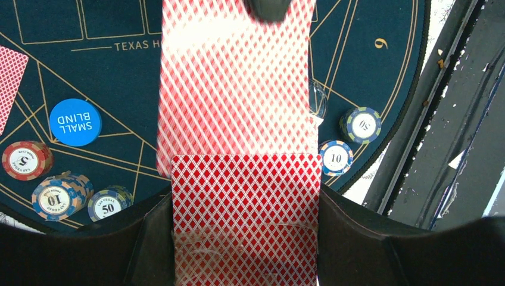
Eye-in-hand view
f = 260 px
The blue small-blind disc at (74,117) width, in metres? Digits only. 0.052
